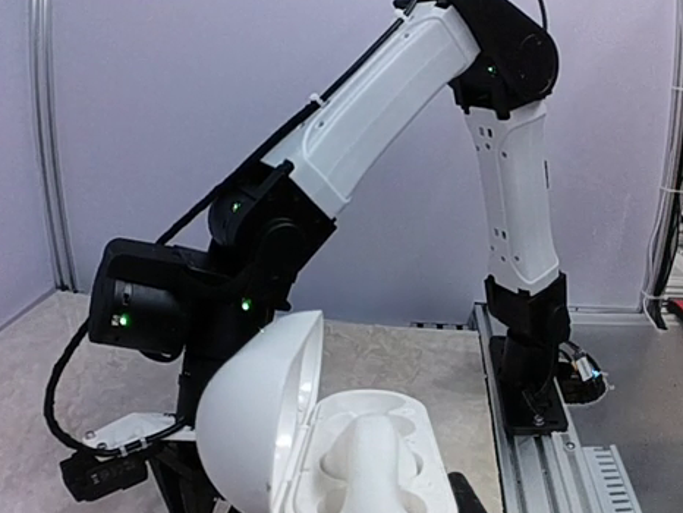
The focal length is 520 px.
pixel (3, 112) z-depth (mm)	691
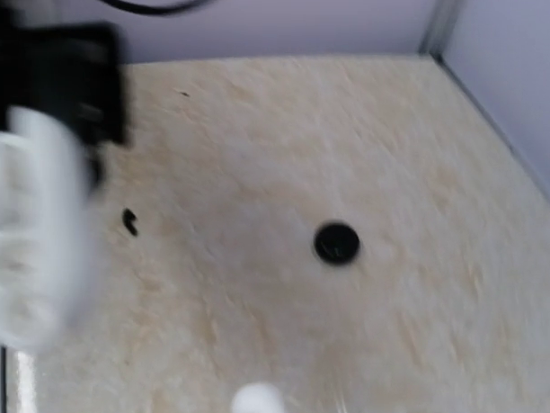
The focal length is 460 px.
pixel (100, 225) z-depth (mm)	467
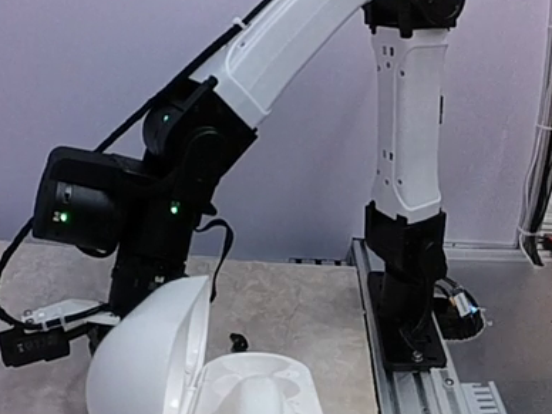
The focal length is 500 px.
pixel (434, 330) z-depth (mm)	558
